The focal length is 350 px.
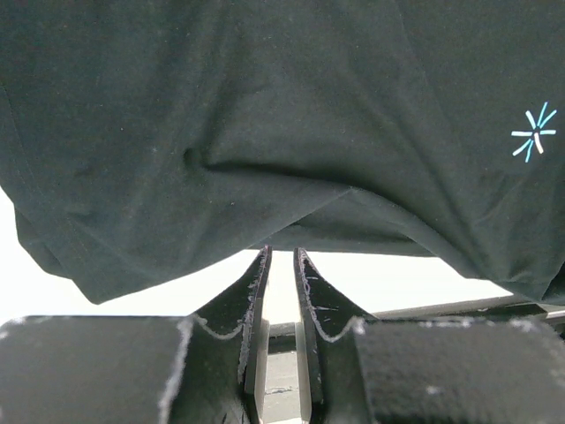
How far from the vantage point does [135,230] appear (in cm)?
23.2

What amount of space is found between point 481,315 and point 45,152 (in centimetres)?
49.6

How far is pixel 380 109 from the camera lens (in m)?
0.250

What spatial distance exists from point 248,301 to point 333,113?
0.610ft

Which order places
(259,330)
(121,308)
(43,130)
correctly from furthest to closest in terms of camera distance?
(121,308) → (43,130) → (259,330)

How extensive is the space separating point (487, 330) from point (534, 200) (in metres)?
0.385

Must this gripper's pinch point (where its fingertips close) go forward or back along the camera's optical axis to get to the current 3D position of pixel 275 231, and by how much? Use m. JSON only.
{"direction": "forward", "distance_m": 0.105}

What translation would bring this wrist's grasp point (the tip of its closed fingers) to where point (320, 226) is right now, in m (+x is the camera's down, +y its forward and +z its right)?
(-0.008, 0.137, 0.031)

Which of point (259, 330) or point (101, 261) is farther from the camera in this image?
point (101, 261)

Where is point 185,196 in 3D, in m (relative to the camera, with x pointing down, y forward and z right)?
(-0.013, 0.240, -0.069)

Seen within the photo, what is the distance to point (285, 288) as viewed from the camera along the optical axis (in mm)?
323

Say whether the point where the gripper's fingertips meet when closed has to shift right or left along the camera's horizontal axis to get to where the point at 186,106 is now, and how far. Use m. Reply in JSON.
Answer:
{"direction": "left", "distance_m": 0.058}

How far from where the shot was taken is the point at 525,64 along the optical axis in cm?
27.1

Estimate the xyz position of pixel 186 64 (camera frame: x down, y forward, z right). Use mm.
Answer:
(-87, 199, -57)

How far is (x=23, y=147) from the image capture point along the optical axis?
0.201m

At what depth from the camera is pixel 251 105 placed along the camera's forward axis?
0.743 feet

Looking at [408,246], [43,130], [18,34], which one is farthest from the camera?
[408,246]

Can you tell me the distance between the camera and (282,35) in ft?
0.691

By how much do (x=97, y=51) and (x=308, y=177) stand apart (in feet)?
0.501

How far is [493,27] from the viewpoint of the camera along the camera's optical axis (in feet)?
0.816

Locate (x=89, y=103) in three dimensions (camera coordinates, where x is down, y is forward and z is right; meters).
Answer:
(-0.065, 0.199, -0.114)

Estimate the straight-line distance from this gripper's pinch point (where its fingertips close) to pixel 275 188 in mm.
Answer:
101

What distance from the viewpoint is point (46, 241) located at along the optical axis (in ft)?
0.753

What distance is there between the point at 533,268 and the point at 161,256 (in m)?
0.364

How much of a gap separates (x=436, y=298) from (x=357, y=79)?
0.276 meters

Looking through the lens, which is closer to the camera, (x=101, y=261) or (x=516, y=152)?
(x=101, y=261)

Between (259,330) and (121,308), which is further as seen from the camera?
(121,308)
